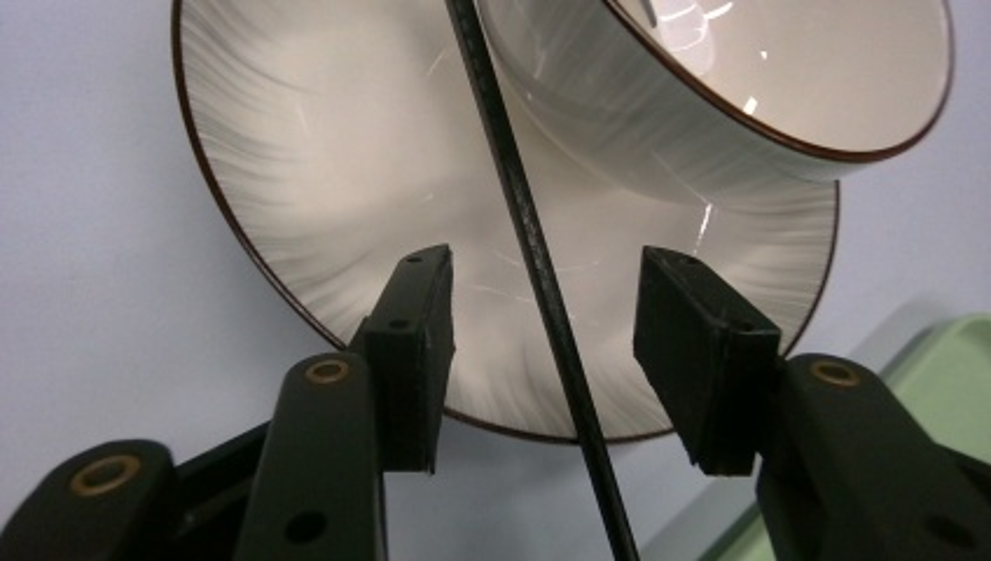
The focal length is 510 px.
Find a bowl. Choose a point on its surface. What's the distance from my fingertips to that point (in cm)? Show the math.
Where the fingertips would meet: at (540, 289), depth ≈ 11.2 cm
Bowl: at (714, 99), depth ≈ 8.2 cm
Forward = object depth - fingertip depth = 8.2 - 11.2 = -3.0 cm
Right of the fingertips ≈ 2.6 cm
Down from the fingertips ≈ -3.1 cm
Straight-line distance = √(forward² + right² + down²) = √((-3.0)² + 2.6² + (-3.1)²) = 5.0 cm
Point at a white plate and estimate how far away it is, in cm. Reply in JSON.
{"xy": [340, 136], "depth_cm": 12.9}
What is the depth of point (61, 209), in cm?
11.2
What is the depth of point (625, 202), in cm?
15.5
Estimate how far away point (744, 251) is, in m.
0.16
